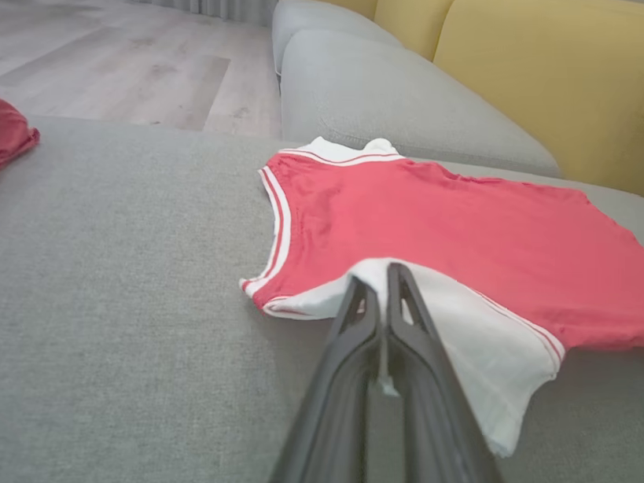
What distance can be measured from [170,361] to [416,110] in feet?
2.287

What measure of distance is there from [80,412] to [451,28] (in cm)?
167.5

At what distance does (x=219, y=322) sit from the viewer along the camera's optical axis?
24.3cm

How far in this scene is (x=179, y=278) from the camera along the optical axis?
266 millimetres

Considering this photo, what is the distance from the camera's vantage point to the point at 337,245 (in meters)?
0.299

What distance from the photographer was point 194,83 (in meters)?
1.780

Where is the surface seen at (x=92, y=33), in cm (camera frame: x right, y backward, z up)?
(-121.4, -219.8, 111.1)

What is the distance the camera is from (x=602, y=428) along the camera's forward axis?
0.221 meters

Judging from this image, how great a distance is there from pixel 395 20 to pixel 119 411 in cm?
234.5

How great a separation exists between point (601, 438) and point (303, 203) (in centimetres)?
28.0

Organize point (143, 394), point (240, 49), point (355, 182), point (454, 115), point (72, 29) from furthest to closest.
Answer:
1. point (240, 49)
2. point (72, 29)
3. point (454, 115)
4. point (355, 182)
5. point (143, 394)

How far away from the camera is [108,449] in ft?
0.614

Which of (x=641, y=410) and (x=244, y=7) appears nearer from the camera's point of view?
(x=641, y=410)

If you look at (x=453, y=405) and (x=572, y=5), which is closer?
(x=453, y=405)

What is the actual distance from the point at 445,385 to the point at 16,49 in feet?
7.576

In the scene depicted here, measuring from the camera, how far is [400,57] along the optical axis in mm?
1243

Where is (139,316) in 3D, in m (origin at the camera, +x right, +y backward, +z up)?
(-0.105, -0.240, -0.044)

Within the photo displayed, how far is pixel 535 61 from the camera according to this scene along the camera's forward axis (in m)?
0.940

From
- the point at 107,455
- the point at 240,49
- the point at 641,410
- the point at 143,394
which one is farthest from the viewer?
the point at 240,49

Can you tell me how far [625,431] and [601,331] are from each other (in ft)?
0.250

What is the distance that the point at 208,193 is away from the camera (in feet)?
1.146

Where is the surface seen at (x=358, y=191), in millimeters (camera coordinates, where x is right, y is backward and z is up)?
(36, -379, 49)

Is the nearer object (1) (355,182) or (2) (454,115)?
(1) (355,182)
